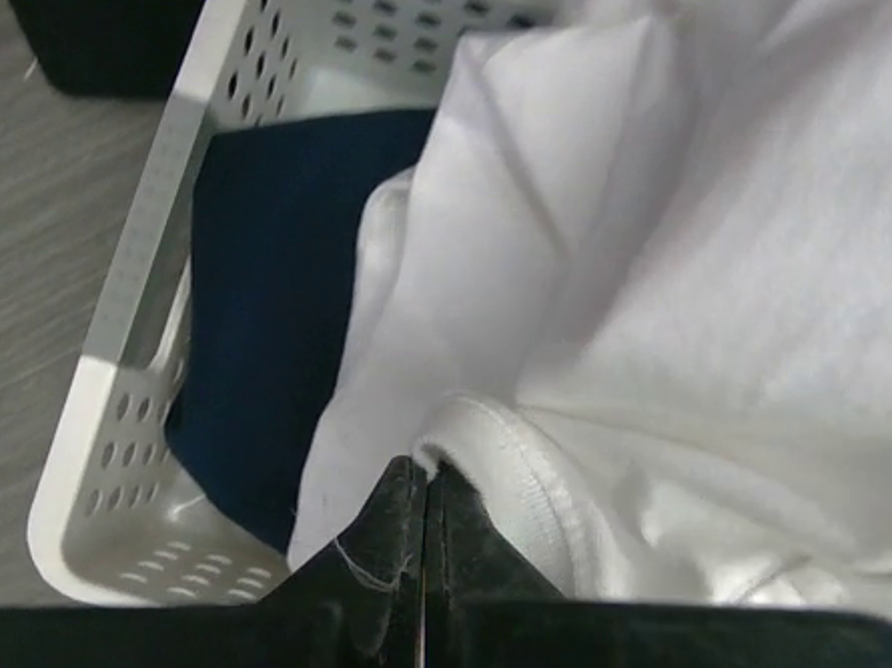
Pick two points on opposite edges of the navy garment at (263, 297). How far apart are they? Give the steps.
Real span ≈ 12.1 cm
Edges: (200, 484), (325, 119)
Span in the image = √((325 − 200)² + (484 − 119)²) = 386 px
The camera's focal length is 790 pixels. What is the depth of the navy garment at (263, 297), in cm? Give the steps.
Distance from the camera = focal length × real span / span in the image = 790 × 12.1 / 386 = 24.8 cm
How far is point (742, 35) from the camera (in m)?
0.181
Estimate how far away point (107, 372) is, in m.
0.219
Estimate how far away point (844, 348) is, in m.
0.141
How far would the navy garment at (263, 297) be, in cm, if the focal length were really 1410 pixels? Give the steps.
Distance from the camera = focal length × real span / span in the image = 1410 × 12.1 / 386 = 44.2 cm
